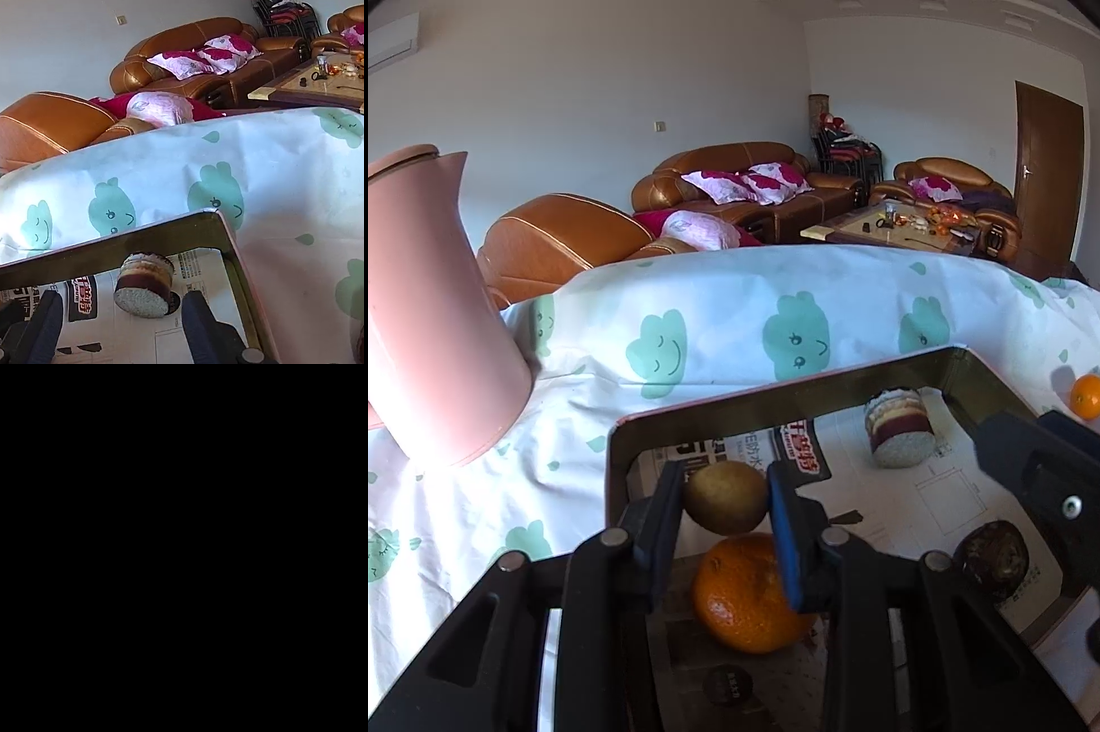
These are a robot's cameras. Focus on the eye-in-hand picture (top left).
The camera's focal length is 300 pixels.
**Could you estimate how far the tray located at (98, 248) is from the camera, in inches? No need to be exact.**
Roughly 8 inches.

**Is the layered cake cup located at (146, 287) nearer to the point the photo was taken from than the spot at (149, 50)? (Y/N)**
Y

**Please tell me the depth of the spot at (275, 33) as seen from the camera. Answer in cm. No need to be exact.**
Maybe 344 centimetres.

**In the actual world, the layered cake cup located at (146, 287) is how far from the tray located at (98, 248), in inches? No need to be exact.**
That's roughly 2 inches.

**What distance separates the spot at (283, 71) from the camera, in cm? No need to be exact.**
About 266 centimetres.

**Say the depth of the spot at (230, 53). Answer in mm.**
Approximately 2556 millimetres.

